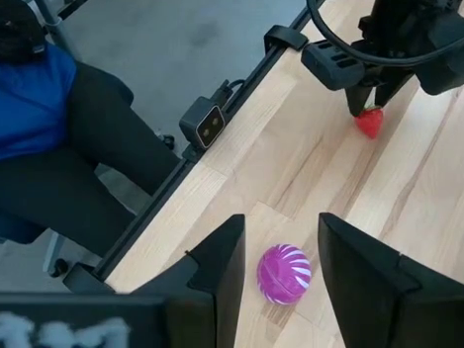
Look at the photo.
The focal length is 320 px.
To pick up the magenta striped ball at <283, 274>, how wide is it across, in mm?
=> 51
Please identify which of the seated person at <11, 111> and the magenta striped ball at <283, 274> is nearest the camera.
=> magenta striped ball
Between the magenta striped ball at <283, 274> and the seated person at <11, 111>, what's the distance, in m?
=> 0.659
